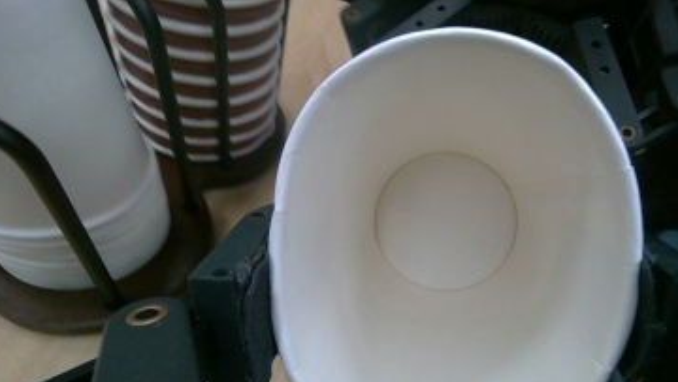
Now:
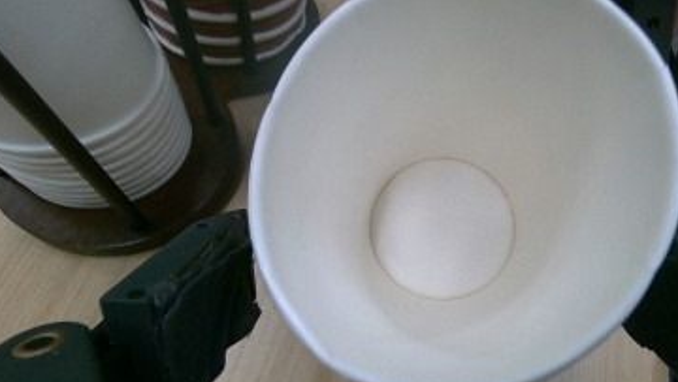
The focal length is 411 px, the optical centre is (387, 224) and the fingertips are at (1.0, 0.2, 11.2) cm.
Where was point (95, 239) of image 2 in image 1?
[70, 318]
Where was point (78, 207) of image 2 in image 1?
[56, 289]
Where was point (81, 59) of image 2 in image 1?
[92, 159]
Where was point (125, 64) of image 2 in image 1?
[125, 163]
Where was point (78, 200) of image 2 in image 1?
[59, 282]
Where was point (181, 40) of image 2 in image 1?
[172, 141]
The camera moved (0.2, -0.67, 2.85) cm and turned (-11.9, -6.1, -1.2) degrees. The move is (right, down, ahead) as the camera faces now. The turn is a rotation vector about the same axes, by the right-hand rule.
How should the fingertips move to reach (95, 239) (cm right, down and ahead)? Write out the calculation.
Same point in image 1: (70, 318)
Lens distortion: small
Without the rotation = (70, 318) rotated by (11.9, 6.1, 1.2) degrees = (140, 222)
Parallax in x = 140 - 95 = 45 px
Pixels from centre = 140 - 387 = -247 px
Depth = (focal length × move right - pixels from centre × move ahead) / parallax = (411 × 0.2 - (-247) × 2.85) / 45 = (82.2 - (-703.95)) / 45 = 786.15 / 45 = 17.5 cm
Right of the camera ≈ -12.6 cm
Down from the camera ≈ 0.7 cm
From the fingertips = (right, down, depth) - fingertips = (-12.6, 0.7, 17.5) - (1.0, 0.2, 11.2) = (-13.6, 0.5, 6.3) cm
Between the fingers? no
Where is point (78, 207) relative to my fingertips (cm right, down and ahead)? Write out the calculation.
Same point in image 1: (56, 289)
Lens distortion: small
Without the rotation = (56, 289) rotated by (11.9, 6.1, 1.2) degrees = (125, 195)
Parallax in x = 125 - 78 = 47 px
Pixels from centre = 125 - 387 = -262 px
Depth = (focal length × move right - pixels from centre × move ahead) / parallax = (411 × 0.2 - (-262) × 2.85) / 47 = (82.2 - (-746.7)) / 47 = 828.9 / 47 = 17.6 cm
Right of the camera ≈ -13.4 cm
Down from the camera ≈ -0.7 cm
From the fingertips = (right, down, depth) - fingertips = (-13.4, -0.7, 17.6) - (1.0, 0.2, 11.2) = (-14.4, -0.9, 6.4) cm
Between the fingers? no
